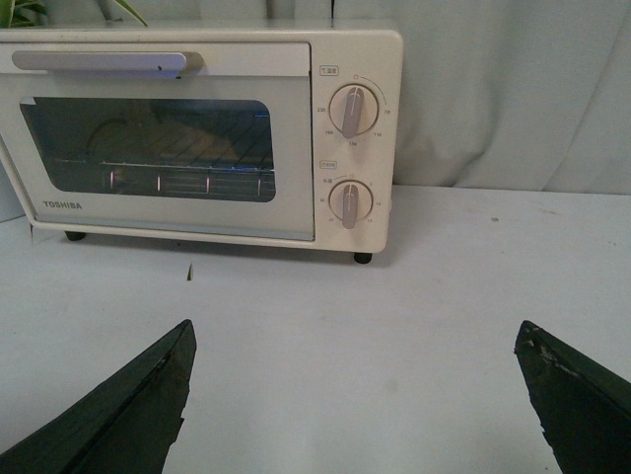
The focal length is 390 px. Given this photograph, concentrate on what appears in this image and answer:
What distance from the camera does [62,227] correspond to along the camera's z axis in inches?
15.56

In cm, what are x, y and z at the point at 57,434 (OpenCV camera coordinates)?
(-4.1, 3.1, 6.2)

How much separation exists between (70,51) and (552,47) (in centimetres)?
47.3

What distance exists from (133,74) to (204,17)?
0.682 feet

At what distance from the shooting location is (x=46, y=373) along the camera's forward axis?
279 mm

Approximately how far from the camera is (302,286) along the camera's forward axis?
0.365m

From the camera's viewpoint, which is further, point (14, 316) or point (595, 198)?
point (595, 198)

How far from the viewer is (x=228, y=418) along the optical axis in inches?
9.79

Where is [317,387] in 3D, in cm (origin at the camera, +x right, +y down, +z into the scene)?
(0.2, 10.1, 27.0)

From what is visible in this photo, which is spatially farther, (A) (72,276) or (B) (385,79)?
(A) (72,276)

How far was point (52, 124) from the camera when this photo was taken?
1.154 ft

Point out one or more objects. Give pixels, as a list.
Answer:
- oven (197, 138)

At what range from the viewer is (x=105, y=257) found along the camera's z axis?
1.330ft

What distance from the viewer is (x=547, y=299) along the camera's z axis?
35.2 cm

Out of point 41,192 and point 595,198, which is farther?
point 595,198

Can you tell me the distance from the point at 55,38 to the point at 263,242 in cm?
22.5

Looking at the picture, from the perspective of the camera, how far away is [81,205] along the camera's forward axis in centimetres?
38.9

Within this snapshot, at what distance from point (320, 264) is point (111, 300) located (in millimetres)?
195
